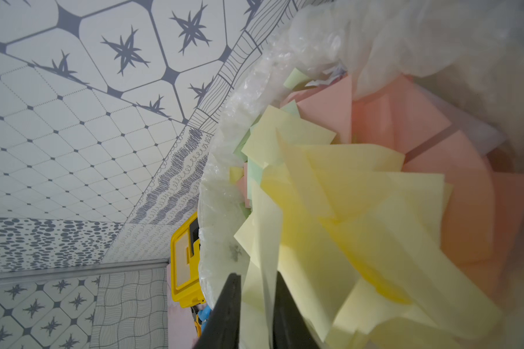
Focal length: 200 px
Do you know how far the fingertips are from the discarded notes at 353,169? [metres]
0.077 m.
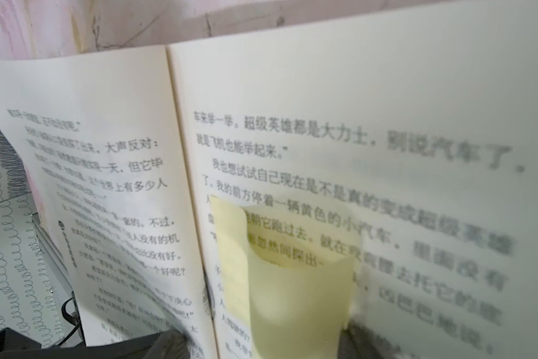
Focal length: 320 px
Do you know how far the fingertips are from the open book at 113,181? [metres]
0.079 m.
